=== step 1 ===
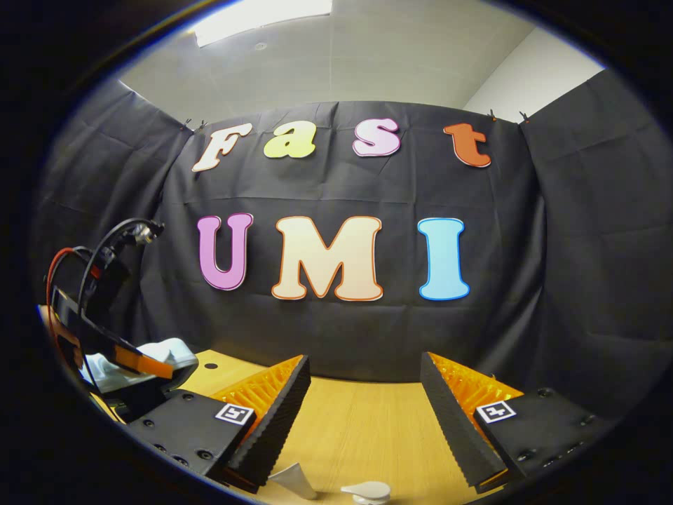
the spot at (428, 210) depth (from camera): 763mm
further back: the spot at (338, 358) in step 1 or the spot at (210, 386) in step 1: the spot at (338, 358) in step 1
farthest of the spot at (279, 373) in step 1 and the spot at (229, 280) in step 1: the spot at (229, 280) in step 1
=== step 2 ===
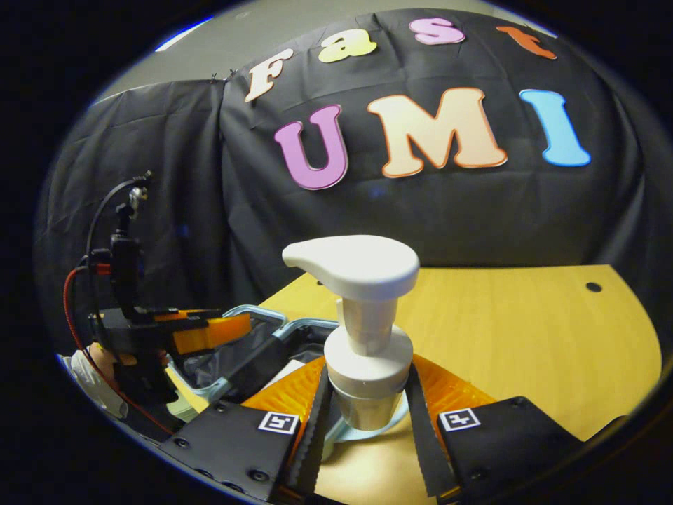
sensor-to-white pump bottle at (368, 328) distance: 85mm
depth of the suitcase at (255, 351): 387mm
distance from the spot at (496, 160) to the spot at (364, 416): 732mm
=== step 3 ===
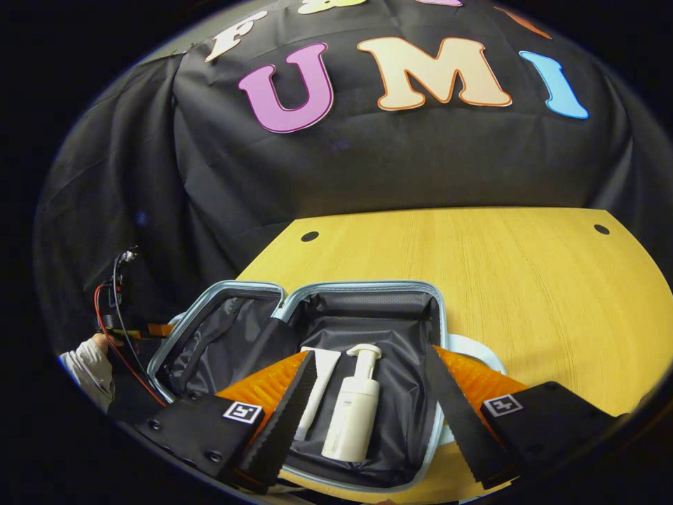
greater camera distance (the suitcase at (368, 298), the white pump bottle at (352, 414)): the suitcase
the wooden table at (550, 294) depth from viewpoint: 260mm
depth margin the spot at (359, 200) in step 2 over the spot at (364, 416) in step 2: 631mm
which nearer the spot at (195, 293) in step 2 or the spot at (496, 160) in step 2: the spot at (496, 160) in step 2
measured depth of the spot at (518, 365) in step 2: 256mm
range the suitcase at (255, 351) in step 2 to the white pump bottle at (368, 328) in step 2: 396mm
